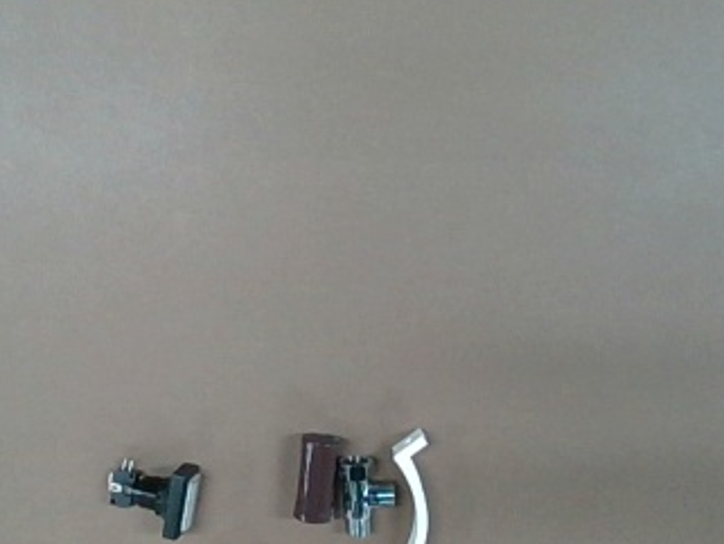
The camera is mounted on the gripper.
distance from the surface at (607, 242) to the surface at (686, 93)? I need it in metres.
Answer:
0.112 metres.
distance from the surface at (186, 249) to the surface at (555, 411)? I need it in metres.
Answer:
0.293 metres.
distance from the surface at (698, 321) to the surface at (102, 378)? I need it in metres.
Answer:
0.432 metres.
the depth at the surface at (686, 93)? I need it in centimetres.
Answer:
64.3 centimetres.
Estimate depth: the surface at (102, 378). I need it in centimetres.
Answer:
62.4 centimetres.
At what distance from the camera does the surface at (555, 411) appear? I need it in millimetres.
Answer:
650 millimetres.
